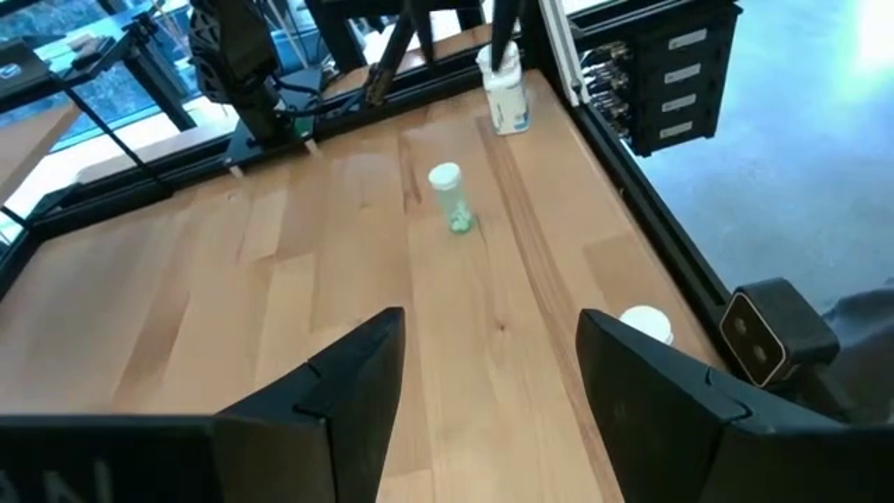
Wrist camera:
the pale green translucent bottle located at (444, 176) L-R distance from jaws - left: 0.016 meters
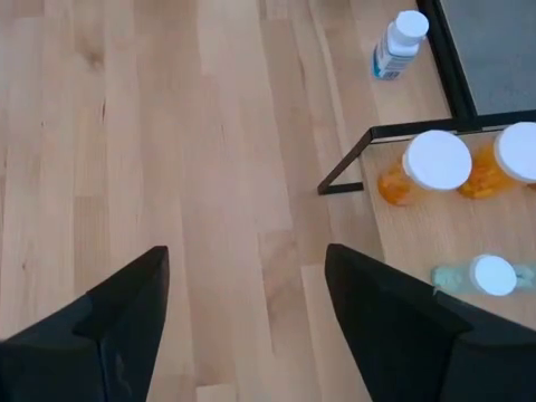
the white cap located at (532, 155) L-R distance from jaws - right: 0.212 meters
